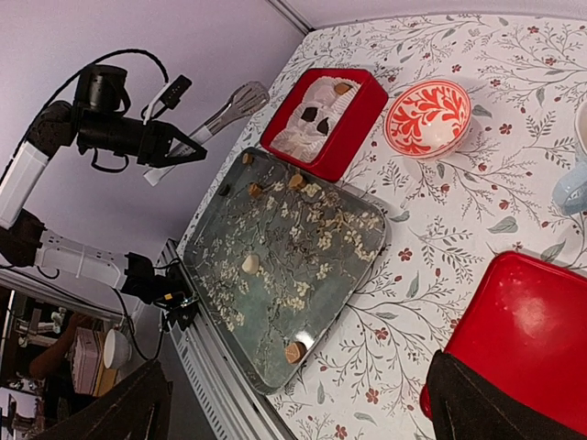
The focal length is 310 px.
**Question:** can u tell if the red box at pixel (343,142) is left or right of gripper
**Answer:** Right.

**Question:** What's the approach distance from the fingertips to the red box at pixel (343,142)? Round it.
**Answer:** I'd say 0.39 metres.

